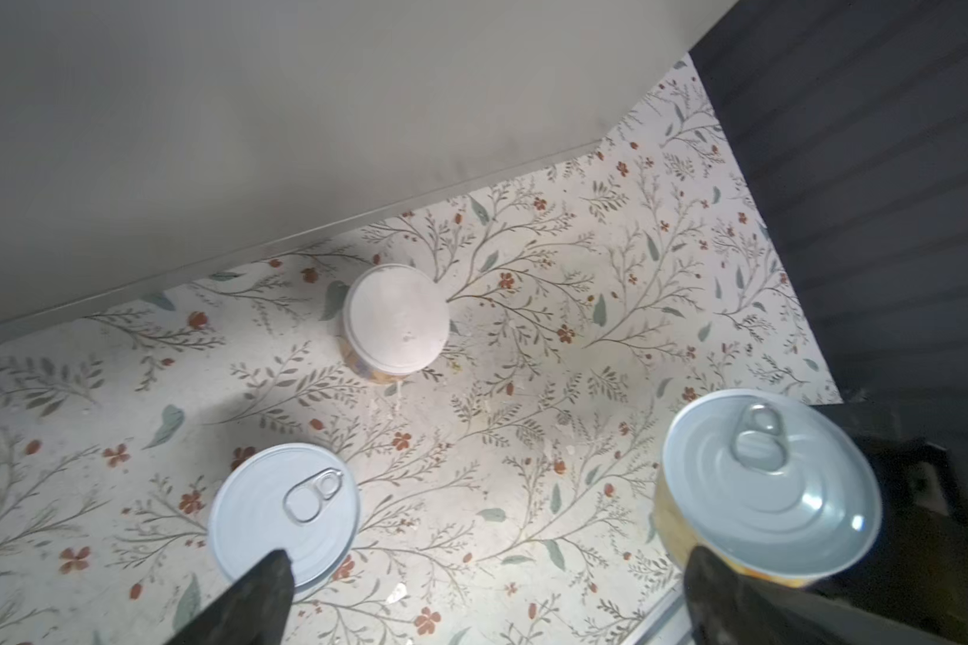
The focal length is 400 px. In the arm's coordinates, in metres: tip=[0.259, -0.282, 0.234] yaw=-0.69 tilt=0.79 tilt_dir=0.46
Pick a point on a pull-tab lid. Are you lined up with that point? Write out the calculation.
Pull-tab lid: pixel (770, 477)
Spot straight below the gripper: (368, 490)
Offset right in the picture ~ 0.136 m
Offset up in the picture ~ 0.015 m
Picture right, in the arm's axes = (cos(yaw), sin(yaw)) = (cos(-0.69), sin(-0.69)) = (0.771, -0.637)
Picture up, in the arm's axes = (-sin(yaw), cos(yaw)) = (0.637, 0.771)
Move = offset right * picture right + offset up * picture up = 0.136 * (0.771, -0.637) + 0.015 * (0.637, 0.771) = (0.114, -0.075) m
Goal = tip + move = (0.259, -0.282) + (0.114, -0.075) = (0.373, -0.357) m
Distance to move = sqrt(0.114**2 + (-0.075)**2) = 0.136 m
Lined up (within 0.02 m)? 0.136 >= 0.02, so no
